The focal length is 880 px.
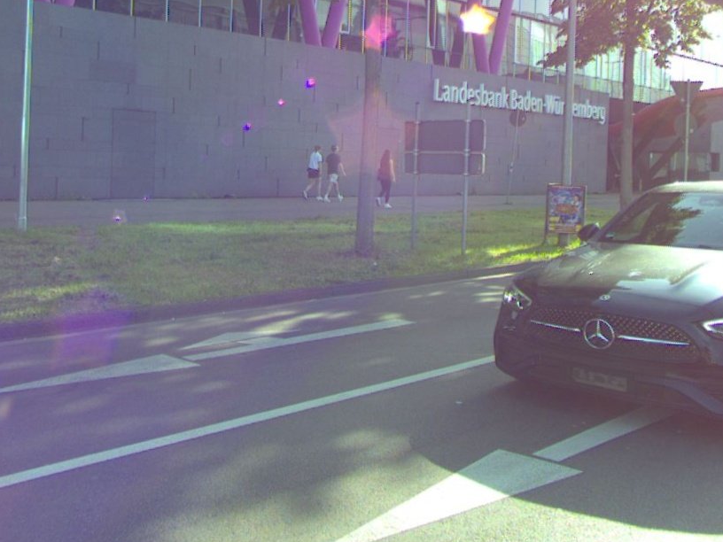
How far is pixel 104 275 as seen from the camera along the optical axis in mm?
10205

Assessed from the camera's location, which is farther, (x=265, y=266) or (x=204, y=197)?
(x=204, y=197)

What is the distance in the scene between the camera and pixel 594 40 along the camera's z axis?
22084 millimetres

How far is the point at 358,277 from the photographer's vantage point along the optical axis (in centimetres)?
1140

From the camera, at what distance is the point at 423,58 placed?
33.6m

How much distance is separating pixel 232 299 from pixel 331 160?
18481mm

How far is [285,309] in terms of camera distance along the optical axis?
9.41 metres

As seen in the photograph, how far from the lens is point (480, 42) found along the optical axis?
37.3 m

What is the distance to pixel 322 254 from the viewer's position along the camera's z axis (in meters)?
13.7

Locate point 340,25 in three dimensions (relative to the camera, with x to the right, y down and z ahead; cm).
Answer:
(-71, -863, 3211)

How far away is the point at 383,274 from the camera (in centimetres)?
1195

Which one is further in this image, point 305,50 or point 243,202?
point 305,50

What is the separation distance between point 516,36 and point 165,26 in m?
21.7

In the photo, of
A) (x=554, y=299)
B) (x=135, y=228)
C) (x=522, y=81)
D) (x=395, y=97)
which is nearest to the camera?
(x=554, y=299)

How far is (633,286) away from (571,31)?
16.1 m

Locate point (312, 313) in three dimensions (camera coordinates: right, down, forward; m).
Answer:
(-0.53, 0.42, 9.40)

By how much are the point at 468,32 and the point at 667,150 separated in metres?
20.0

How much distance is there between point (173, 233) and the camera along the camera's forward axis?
1523 centimetres

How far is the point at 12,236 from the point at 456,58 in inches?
1105

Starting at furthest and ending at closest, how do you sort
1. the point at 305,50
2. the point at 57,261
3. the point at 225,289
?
the point at 305,50 → the point at 57,261 → the point at 225,289

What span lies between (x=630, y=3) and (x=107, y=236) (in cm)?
1333

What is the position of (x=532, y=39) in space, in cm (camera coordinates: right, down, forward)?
(780, -1039, 4249)
